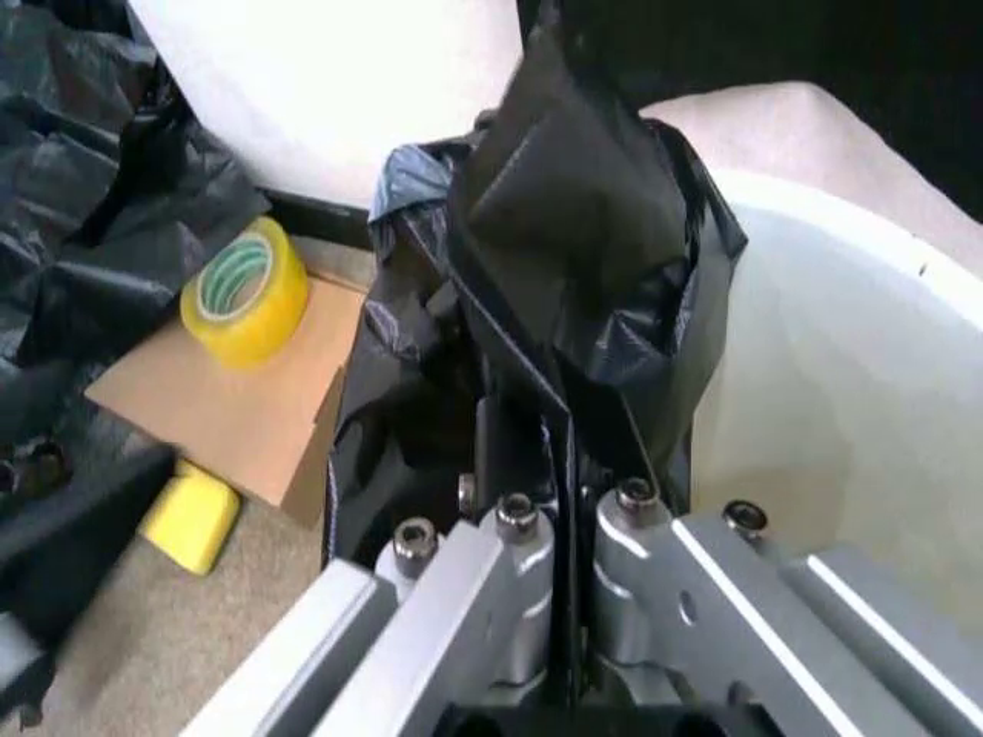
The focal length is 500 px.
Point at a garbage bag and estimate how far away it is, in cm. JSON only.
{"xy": [602, 295], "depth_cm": 12.4}
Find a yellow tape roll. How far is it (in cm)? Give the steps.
Location: (264, 307)
Opposite edges: (214, 258), (289, 337)
Apparent size = sqrt((289 - 214)^2 + (337 - 258)^2) = 109 px
Actual size ≈ 11.5 cm
Depth = focal length * actual size / apparent size = 500 * 11.5 / 109 = 52.8 cm
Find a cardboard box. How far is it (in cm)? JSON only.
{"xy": [257, 426], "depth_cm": 48.6}
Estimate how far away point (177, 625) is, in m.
0.47
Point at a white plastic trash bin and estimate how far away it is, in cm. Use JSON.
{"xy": [840, 410], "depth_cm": 21.9}
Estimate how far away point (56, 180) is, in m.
0.56
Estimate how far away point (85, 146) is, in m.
0.58
